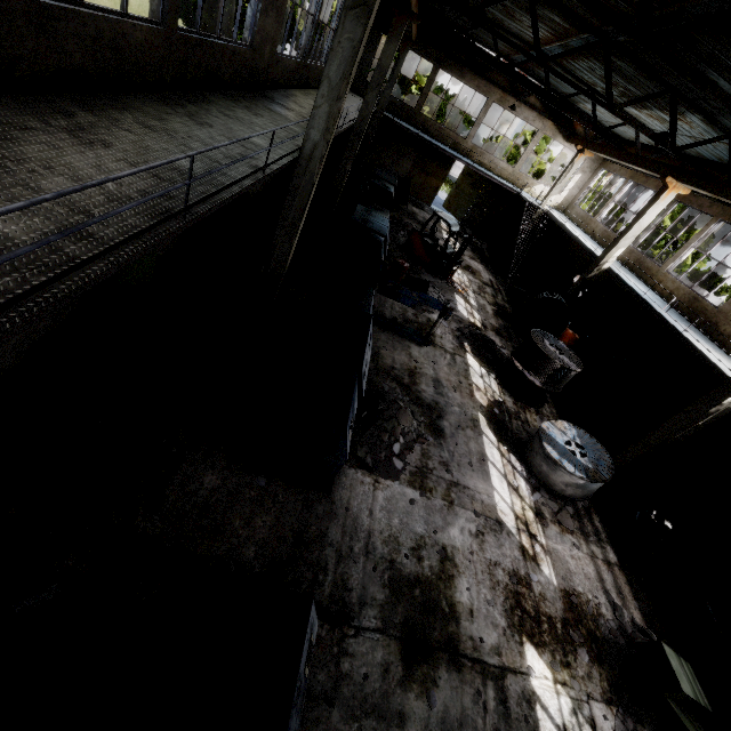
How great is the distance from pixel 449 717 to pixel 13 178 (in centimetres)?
812

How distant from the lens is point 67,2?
14.5 ft

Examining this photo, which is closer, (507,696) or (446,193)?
(507,696)

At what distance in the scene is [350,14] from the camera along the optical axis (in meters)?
6.03

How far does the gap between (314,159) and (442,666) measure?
30.3ft

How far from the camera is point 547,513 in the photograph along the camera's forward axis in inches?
362

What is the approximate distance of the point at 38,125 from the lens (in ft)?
12.9

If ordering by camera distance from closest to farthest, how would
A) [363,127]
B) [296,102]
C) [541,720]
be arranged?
[541,720] → [296,102] → [363,127]

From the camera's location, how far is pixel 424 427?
9500 millimetres

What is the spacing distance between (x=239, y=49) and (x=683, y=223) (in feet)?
212

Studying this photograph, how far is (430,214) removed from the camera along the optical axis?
1064 inches

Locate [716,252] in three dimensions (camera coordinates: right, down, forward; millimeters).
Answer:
(75374, -24144, 78438)

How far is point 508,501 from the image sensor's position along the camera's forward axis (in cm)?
888

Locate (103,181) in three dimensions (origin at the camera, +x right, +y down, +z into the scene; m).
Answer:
(-1.76, -1.24, 2.45)

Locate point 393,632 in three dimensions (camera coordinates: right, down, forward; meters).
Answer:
(0.44, 4.16, 5.70)

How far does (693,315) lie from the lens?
14.9 meters

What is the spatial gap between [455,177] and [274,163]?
46.4m

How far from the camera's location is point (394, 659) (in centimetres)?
544

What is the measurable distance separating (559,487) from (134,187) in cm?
1072

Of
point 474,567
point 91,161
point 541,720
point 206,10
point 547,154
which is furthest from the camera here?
point 547,154

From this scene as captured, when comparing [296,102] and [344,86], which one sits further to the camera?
[296,102]

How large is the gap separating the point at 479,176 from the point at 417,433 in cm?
2578

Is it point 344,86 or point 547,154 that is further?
point 547,154
